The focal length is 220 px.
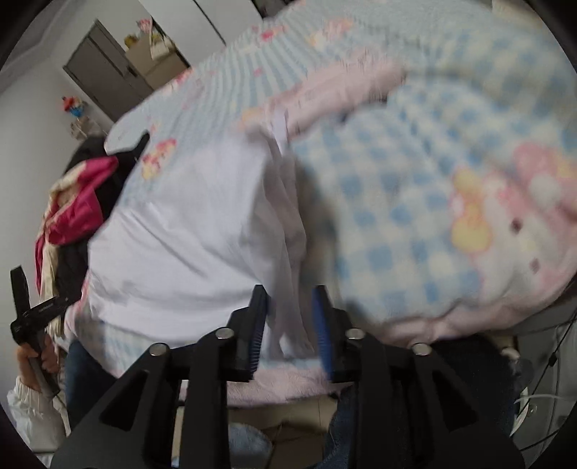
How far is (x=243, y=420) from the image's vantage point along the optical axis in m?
0.516

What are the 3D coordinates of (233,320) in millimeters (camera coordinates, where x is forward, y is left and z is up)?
(89, 23, -37)

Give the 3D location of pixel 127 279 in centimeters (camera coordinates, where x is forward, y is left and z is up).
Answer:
(18.8, 16.8, -4.8)

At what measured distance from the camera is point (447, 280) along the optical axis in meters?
0.104

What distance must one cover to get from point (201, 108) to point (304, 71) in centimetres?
29.0

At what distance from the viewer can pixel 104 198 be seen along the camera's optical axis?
1.253ft

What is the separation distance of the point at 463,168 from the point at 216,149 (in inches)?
7.29

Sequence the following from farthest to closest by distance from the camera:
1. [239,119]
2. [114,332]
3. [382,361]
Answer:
[239,119] → [114,332] → [382,361]

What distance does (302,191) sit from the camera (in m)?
0.171

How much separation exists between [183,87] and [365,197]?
111.8 cm

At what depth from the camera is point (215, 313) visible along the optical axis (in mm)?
155

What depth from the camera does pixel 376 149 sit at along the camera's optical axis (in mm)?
158

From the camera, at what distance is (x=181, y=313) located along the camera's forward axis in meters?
0.168

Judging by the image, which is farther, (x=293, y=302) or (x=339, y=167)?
(x=339, y=167)

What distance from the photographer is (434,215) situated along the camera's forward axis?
0.398 ft

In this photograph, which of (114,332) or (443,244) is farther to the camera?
(114,332)

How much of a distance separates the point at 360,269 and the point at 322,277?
0.98 inches

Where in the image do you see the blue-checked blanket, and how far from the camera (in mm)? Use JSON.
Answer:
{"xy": [396, 201], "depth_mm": 139}

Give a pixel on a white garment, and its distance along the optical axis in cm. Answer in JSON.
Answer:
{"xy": [188, 231], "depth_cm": 16.7}
